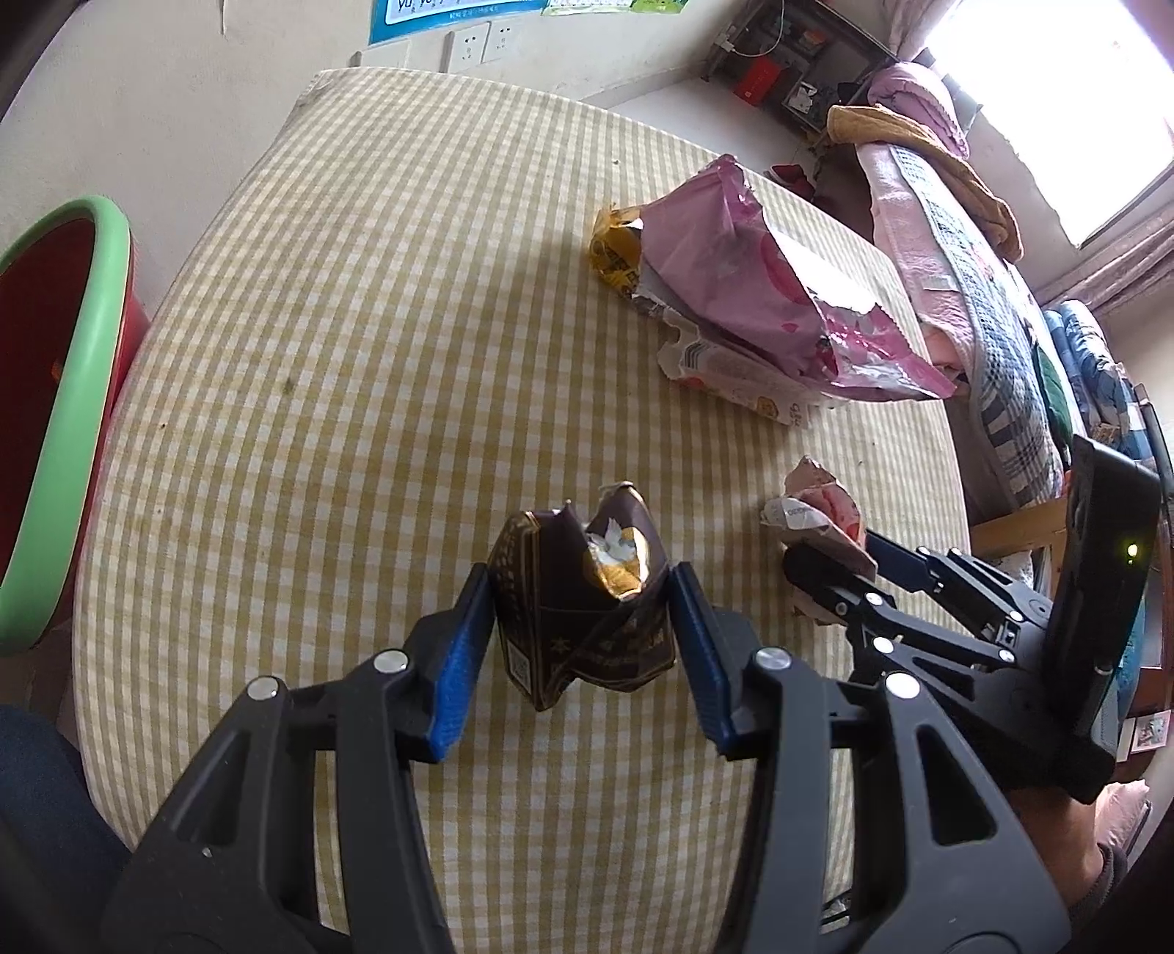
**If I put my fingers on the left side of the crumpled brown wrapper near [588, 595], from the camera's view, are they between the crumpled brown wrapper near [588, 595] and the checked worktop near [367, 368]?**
yes

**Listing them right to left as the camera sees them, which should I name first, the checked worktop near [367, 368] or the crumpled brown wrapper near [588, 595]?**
the crumpled brown wrapper

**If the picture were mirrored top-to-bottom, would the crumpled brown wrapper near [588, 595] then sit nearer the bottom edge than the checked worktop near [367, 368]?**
no

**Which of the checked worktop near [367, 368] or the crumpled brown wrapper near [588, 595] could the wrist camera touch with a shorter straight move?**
the crumpled brown wrapper

